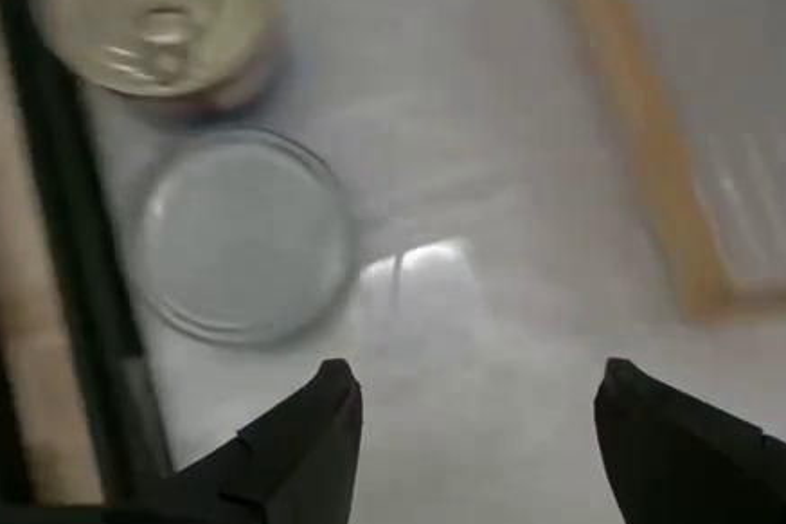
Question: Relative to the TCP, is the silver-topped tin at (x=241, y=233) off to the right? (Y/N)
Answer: N

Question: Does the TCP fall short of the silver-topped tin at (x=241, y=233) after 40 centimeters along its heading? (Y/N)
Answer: N

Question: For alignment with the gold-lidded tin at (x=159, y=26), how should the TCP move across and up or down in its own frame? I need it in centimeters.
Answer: Move the gripper 11.5 centimeters left and 7.5 centimeters up.

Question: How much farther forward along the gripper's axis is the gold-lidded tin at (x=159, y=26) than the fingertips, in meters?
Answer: Close to 0.153 meters.

